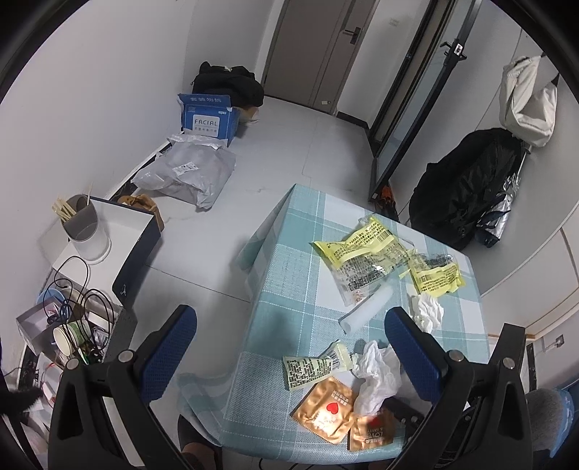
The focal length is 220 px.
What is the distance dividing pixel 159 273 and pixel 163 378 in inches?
27.03

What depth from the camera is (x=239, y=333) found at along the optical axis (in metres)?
0.607

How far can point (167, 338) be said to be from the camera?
0.245 feet

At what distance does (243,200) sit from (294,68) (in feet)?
6.018

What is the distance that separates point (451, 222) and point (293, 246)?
490mm

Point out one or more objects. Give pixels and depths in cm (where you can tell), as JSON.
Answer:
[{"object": "black coat", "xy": [467, 203], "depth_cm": 45.2}, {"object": "blue carton", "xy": [206, 116], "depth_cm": 97.0}, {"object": "grey parcel bag", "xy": [188, 174], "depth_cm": 75.4}, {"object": "table", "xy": [290, 289], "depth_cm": 25.6}, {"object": "grey cup", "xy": [81, 224]}]

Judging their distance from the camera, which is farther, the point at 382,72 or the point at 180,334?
the point at 382,72

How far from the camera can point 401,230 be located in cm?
38.4

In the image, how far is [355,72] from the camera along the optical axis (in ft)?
5.440

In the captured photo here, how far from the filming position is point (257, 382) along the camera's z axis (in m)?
0.184

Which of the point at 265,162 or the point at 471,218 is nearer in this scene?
the point at 471,218

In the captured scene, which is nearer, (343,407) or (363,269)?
(343,407)

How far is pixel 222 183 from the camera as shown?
0.876 metres

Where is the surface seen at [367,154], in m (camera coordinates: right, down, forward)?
(0.645, -0.754, 1.627)

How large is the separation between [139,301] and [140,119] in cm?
71.9

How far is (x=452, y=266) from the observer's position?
0.334 m

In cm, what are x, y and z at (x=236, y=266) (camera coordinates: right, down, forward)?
(-17.4, 6.7, 73.7)

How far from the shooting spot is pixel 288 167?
1182 mm
